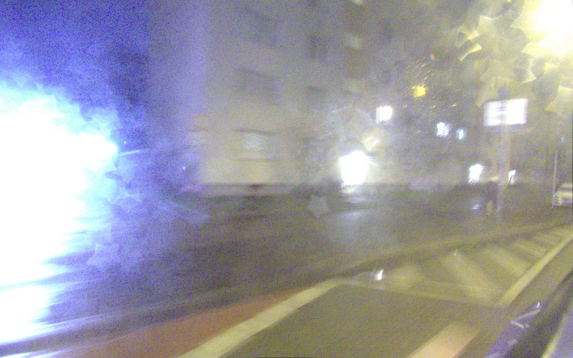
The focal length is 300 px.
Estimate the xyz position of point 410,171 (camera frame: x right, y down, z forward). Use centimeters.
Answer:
(966, -27, 2243)

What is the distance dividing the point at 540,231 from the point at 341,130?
35.5 ft

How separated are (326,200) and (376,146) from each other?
875 centimetres

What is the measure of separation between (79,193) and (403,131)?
20.7m

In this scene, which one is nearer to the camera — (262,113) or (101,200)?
(101,200)

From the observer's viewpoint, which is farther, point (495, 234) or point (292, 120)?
point (292, 120)

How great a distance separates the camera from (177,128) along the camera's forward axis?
645 inches

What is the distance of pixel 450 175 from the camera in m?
26.3

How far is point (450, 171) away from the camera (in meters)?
26.3

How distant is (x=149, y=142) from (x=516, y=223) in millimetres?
21570

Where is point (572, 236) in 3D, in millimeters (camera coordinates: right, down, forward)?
(7956, 1600, 8133)

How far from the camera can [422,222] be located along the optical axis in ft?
30.1

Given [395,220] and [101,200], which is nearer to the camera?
[395,220]

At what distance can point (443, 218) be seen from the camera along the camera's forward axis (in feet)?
32.7

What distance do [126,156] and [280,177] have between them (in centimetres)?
1000

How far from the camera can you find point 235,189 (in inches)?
552

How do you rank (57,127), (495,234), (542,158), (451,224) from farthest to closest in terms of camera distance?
(57,127) > (542,158) > (451,224) > (495,234)

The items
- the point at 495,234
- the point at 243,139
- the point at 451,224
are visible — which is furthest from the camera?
the point at 243,139

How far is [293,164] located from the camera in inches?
625

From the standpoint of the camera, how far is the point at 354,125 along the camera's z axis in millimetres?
20229

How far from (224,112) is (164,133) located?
7036 millimetres

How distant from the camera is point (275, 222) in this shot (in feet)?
27.0

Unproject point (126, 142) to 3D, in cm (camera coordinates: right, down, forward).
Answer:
(-1203, -248, 2281)
